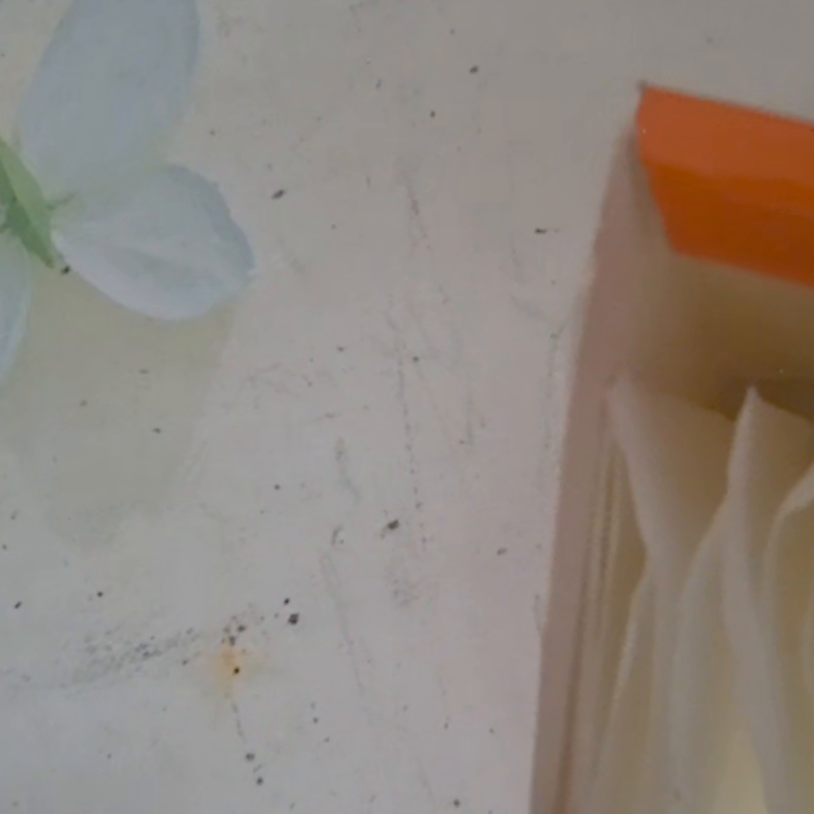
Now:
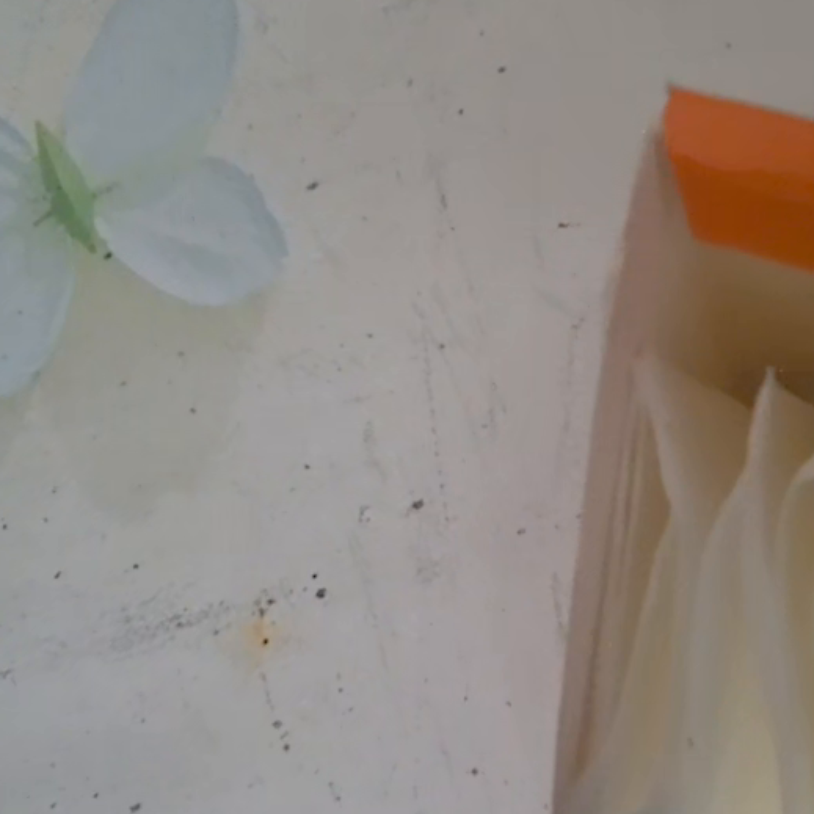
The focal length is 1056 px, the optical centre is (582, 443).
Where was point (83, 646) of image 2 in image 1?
[46, 679]
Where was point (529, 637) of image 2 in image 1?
[511, 661]
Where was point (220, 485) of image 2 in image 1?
[186, 508]
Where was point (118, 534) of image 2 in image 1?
[80, 560]
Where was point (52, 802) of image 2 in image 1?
out of view
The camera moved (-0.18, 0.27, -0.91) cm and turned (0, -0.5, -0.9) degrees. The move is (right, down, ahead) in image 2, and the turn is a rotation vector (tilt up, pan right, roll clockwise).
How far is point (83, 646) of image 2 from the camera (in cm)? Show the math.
Same point in image 1: (46, 679)
Lens distortion: small, but non-square pixels can throw off triangulation
Depth by eye ≈ 23.3 cm
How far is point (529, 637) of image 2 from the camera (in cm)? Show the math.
Same point in image 1: (511, 661)
Lens distortion: small, but non-square pixels can throw off triangulation
Depth by eye ≈ 22.1 cm
